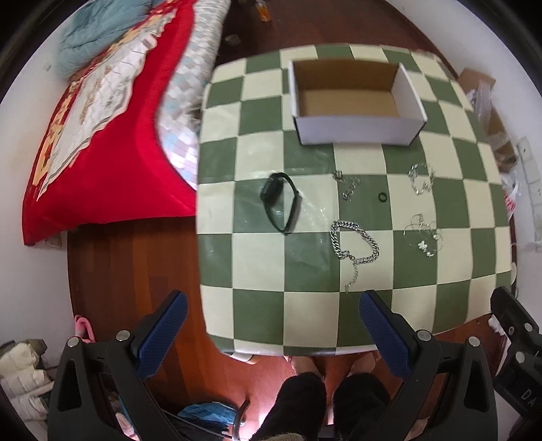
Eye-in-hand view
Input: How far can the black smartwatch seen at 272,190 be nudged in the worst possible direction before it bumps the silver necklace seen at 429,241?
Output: 152 millimeters
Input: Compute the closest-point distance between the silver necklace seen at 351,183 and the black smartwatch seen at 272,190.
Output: 55 millimeters
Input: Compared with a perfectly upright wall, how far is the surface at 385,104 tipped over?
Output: 90 degrees
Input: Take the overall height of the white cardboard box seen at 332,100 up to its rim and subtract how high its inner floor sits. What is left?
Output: 69 millimeters
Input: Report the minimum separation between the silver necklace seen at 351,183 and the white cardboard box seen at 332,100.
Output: 40 millimeters
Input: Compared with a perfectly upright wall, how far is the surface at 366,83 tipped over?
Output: 5 degrees
